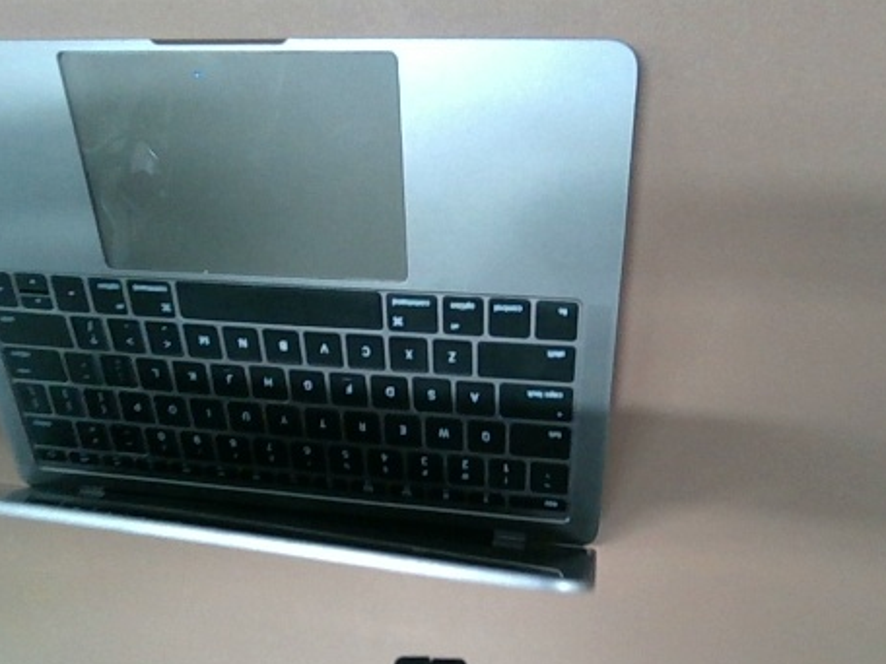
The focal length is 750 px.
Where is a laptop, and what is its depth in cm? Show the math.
Location: (290, 290)
Endpoints: (221, 527), (257, 41)
Size in pixels = √((257 − 221)² + (527 − 41)²) = 487 px
Actual size ≈ 21.8 cm
Distance from the camera = focal length × actual size ÷ size in pixels = 750 × 21.8 ÷ 487 = 33.6 cm
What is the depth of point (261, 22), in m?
0.276
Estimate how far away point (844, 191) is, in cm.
26.8
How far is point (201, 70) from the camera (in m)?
0.282
